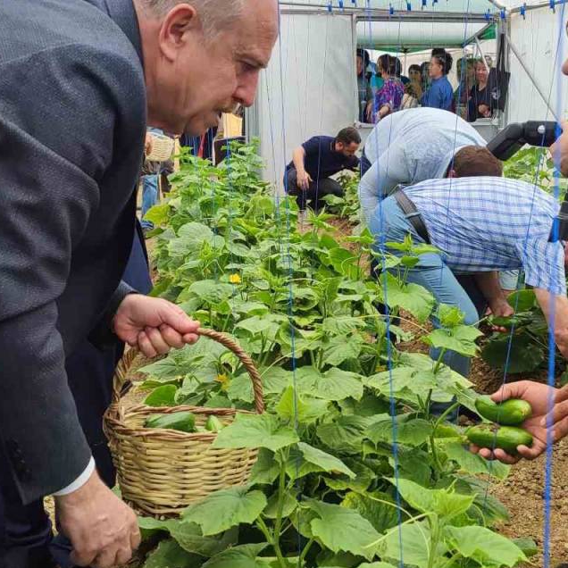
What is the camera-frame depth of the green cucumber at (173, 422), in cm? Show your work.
Edge pixels: (146, 418), (196, 424)
Physical span across the view ≈ 11.5 cm
Span in pixels = √((196 - 146)² + (424 - 418)²) = 50 px
Focal length ≈ 820 px
Distance from the camera = focal length · physical span / span in pixels = 820 · 11.5 / 50 = 188.6 cm
